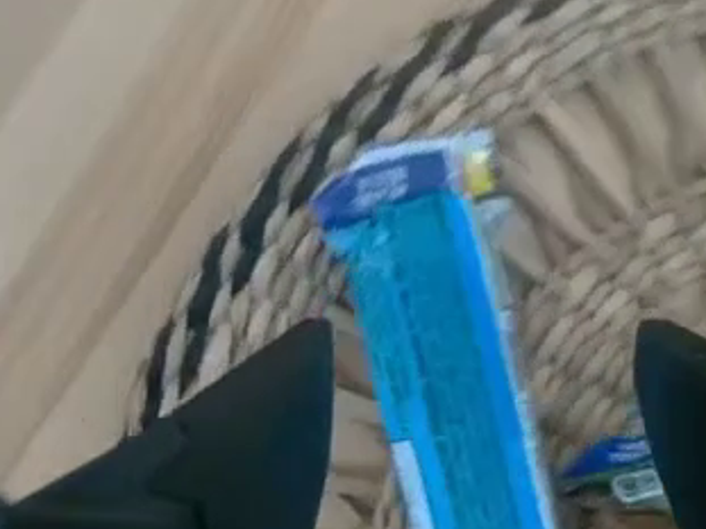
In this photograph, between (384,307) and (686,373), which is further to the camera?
(384,307)

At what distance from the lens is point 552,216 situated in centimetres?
14.9

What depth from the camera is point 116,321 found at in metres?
0.153

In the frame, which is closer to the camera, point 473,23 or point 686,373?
point 686,373

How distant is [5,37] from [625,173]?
0.133 metres

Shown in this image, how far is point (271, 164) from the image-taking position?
0.505 ft

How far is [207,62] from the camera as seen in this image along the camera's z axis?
0.511 ft

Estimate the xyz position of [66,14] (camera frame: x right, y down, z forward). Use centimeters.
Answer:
(-6.0, -5.3, 15.6)

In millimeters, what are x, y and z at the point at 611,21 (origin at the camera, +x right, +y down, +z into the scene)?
(58, -55, 158)

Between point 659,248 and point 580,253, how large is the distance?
0.018 metres

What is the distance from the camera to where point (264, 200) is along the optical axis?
0.497 ft

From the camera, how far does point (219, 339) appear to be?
0.491 ft

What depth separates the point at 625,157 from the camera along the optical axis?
15.0 cm

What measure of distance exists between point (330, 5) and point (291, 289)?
0.062 m

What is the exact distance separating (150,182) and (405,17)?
0.212ft

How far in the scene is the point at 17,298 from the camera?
0.153 m
